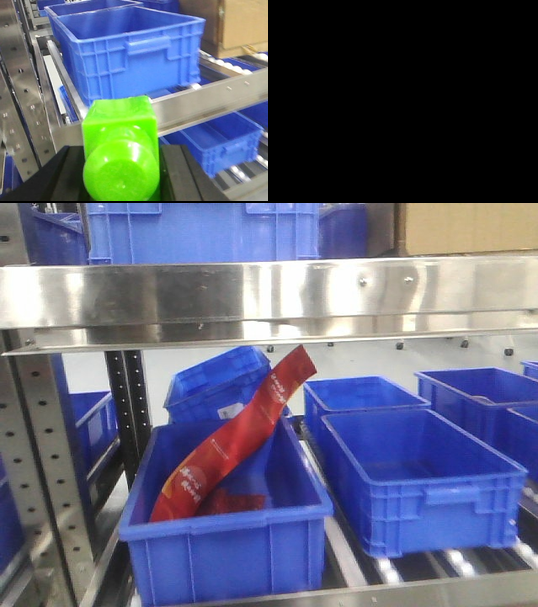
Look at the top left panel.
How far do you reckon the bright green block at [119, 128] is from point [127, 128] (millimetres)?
3
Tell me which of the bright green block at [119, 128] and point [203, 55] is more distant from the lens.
point [203, 55]
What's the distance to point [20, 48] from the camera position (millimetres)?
486
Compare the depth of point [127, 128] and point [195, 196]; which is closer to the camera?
point [195, 196]
